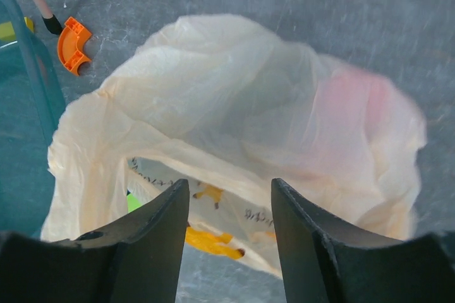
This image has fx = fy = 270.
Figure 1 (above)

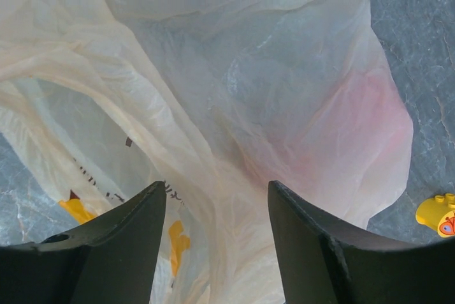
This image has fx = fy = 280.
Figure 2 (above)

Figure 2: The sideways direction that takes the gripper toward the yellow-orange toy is right.
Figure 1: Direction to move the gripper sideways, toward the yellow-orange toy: left.
